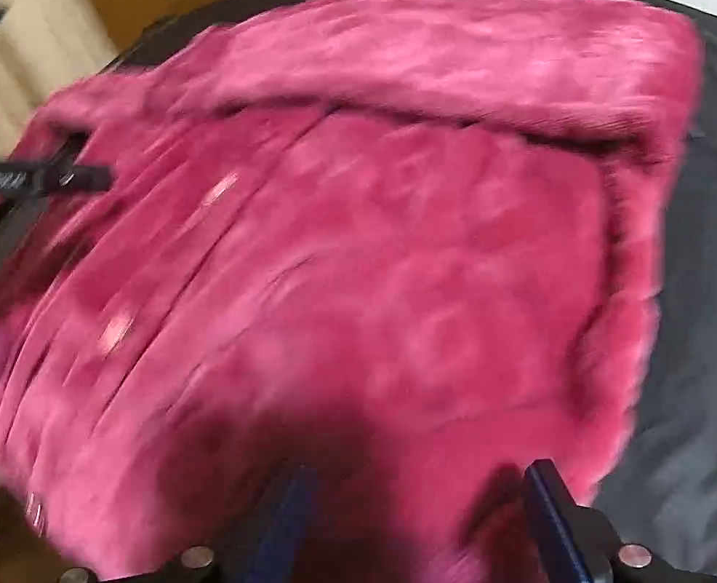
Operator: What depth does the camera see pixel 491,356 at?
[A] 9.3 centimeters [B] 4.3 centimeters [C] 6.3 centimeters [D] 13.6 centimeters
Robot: [D]
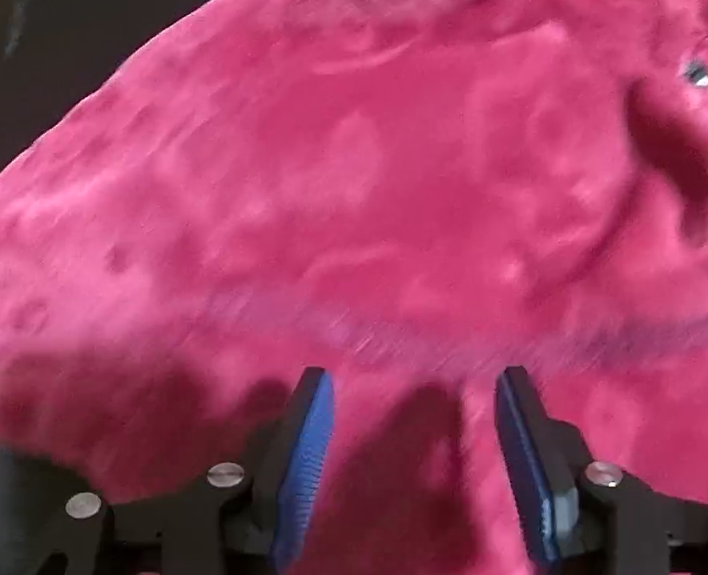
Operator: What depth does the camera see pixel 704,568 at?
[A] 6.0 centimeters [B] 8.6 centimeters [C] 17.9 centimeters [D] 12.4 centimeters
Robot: [A]
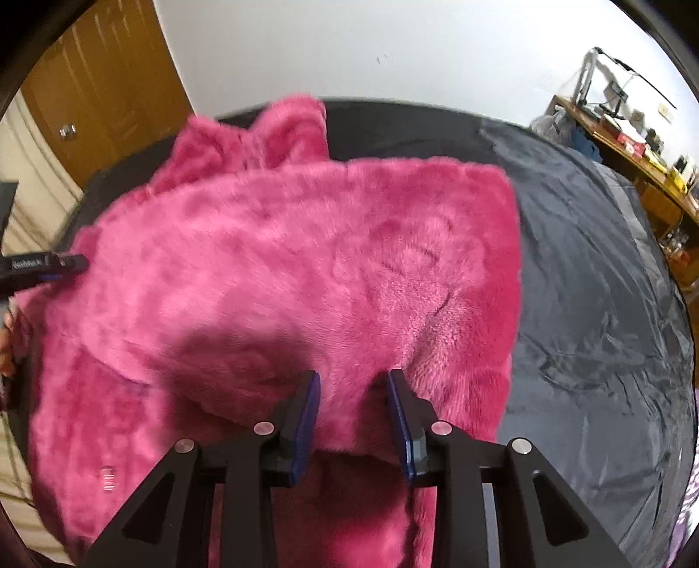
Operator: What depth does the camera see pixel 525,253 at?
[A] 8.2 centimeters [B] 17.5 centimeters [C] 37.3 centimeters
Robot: [B]
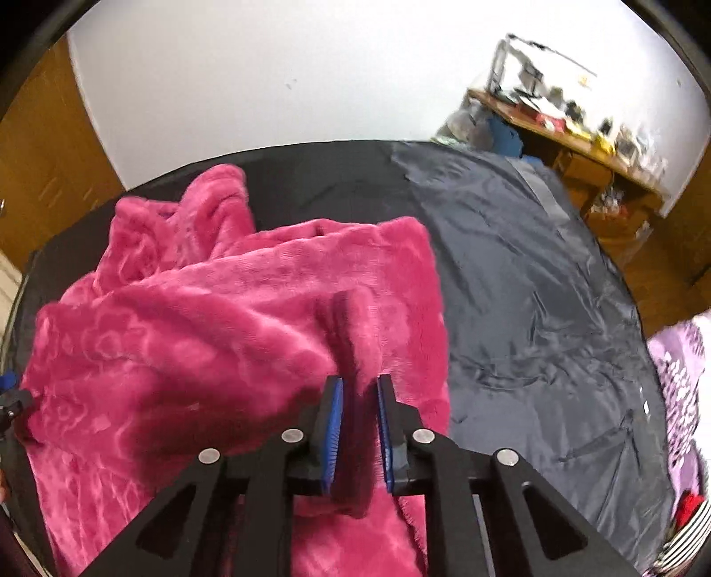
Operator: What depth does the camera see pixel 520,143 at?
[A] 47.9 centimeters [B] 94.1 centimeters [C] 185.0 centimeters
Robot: [B]
